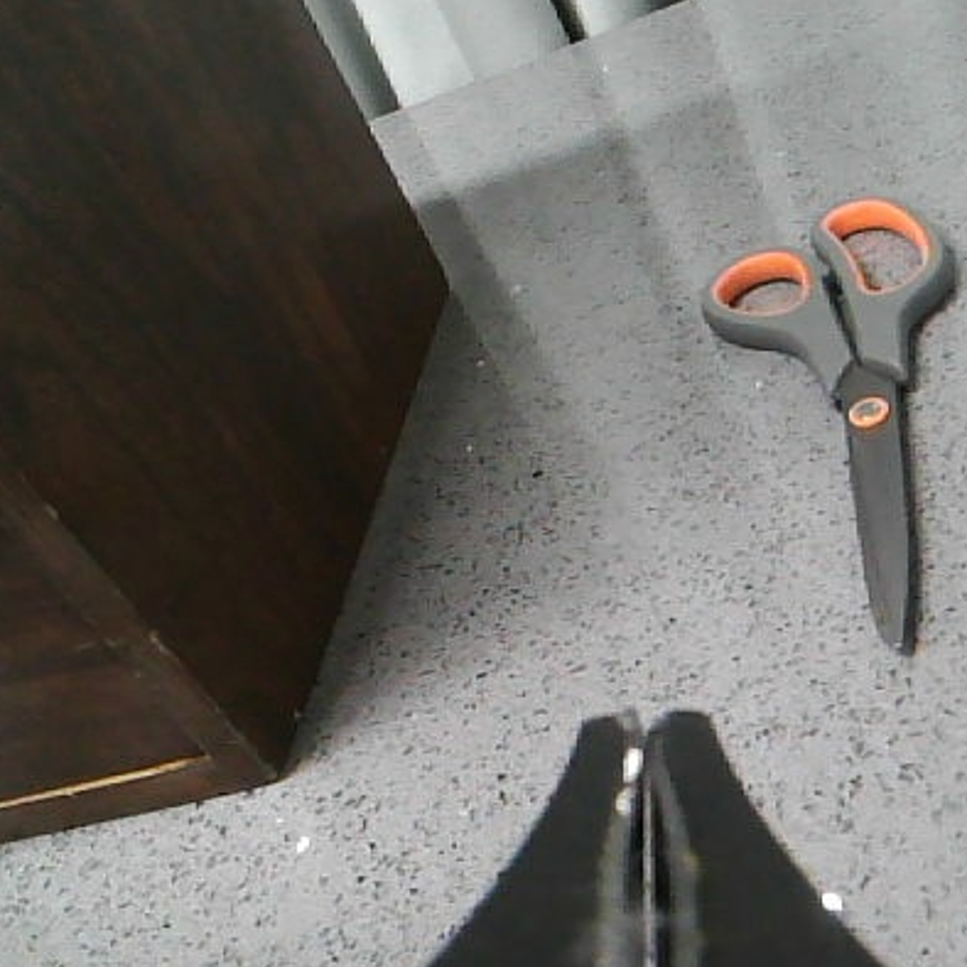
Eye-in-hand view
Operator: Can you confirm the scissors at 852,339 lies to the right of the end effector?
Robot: Yes
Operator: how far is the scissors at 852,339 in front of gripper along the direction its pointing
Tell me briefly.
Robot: 10.1 inches ahead.
